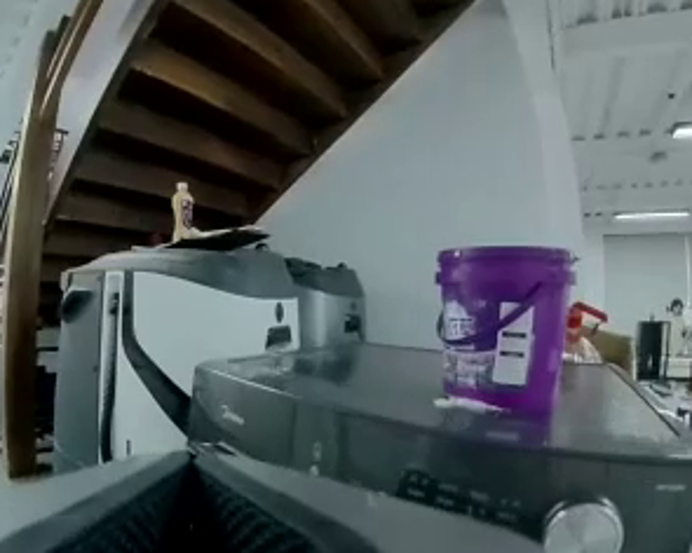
Say the depth of pixel [456, 404]. (Unit: m)
Answer: 0.406 m
what is distance of pixel [5, 376] to the camera
(Unit: m)
Answer: 1.046 m
How far from the camera would you say pixel [19, 190] is? (Unit: m)
Answer: 1.094 m
Pixel [249, 183]: more than 1.6 m from the lens or not? Reply YES or NO.
Answer: YES
Can you tell if pixel [12, 212] is more than 3 m away from the camera? Reply YES or NO.
Answer: NO
